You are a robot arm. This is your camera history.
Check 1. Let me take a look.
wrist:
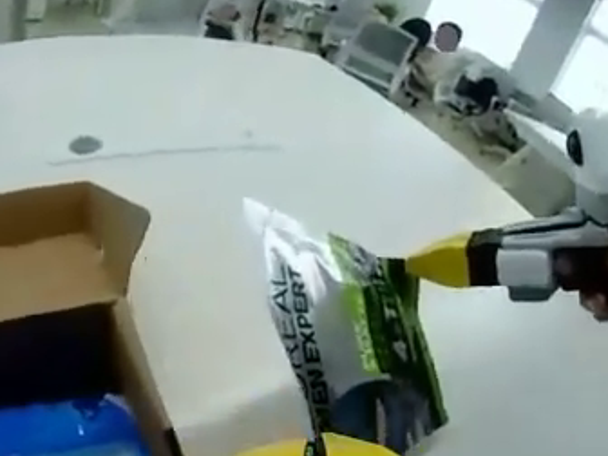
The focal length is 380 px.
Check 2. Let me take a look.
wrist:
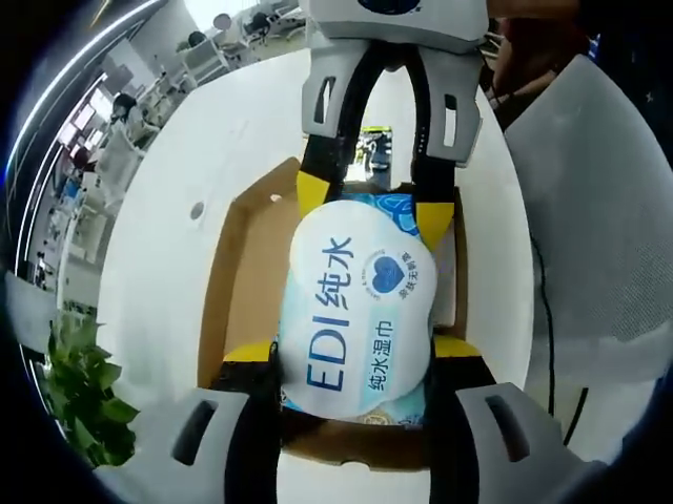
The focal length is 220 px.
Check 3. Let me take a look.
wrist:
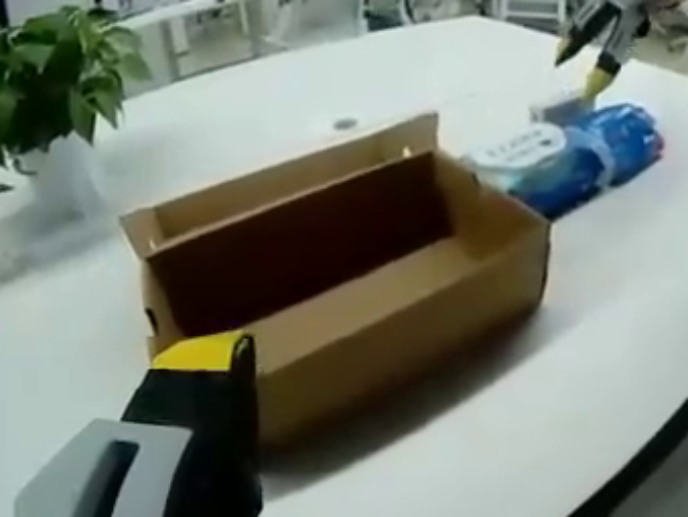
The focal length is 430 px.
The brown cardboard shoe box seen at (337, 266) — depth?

0.406 m

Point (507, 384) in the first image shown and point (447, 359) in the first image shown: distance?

0.069 m

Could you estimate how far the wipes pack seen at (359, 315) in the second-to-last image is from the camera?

0.096 m

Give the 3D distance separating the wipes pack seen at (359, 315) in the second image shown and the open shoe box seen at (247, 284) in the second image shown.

0.235 m

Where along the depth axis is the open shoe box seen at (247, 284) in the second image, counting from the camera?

0.283 m

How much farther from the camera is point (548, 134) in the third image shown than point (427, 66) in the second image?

0.333 m

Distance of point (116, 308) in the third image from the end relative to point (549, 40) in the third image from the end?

5.340 m

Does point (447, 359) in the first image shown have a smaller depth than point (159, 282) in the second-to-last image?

Yep

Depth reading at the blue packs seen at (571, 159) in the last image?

0.393 m

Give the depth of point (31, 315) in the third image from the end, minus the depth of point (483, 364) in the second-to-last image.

0.054 m

